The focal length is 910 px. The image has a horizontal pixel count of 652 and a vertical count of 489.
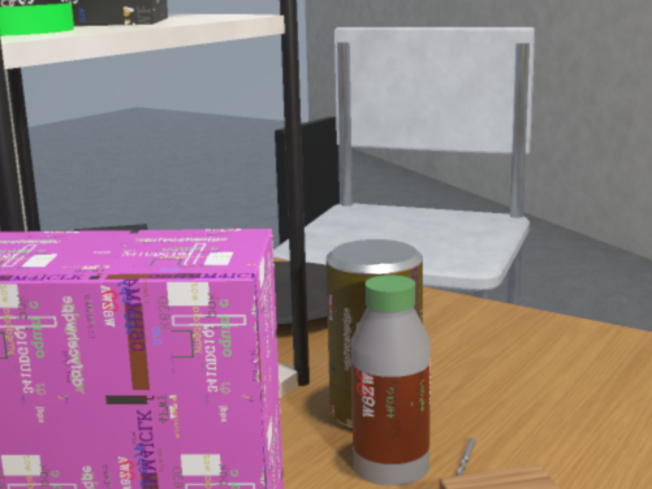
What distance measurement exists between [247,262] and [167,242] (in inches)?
1.71

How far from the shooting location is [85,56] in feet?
1.559

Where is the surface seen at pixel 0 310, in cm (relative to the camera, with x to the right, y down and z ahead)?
(-11.5, 2.3, 32.1)

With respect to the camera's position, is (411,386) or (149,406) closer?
(149,406)

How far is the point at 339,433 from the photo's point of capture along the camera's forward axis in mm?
625

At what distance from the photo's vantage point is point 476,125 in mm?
1887

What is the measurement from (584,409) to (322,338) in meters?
0.235

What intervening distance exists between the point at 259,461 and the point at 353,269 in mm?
266

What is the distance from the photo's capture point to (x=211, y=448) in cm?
33.4

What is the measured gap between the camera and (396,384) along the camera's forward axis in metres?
0.541

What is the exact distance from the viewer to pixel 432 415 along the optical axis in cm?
64.7

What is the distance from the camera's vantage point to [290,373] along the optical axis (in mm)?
691

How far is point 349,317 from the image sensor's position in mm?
601

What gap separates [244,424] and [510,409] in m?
0.365

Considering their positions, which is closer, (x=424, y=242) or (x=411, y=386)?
(x=411, y=386)

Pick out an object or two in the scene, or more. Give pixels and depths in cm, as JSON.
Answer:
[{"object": "bottle", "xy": [391, 385], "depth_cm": 54.1}]

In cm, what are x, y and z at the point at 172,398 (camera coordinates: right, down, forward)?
(-5.5, 5.6, 32.9)
